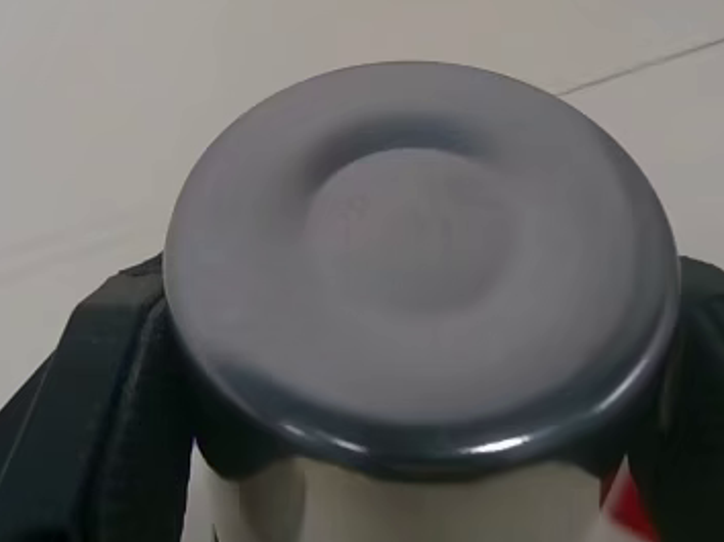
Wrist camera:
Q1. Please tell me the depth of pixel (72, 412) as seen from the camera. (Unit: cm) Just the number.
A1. 6.4

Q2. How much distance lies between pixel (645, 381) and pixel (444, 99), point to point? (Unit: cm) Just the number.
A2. 3.7

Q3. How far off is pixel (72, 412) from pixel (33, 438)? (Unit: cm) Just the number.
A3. 0.3

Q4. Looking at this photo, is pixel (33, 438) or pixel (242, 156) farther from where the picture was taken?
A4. pixel (242, 156)

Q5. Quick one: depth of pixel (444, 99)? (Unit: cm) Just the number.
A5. 8.8

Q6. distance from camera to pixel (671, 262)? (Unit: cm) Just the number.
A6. 7.6

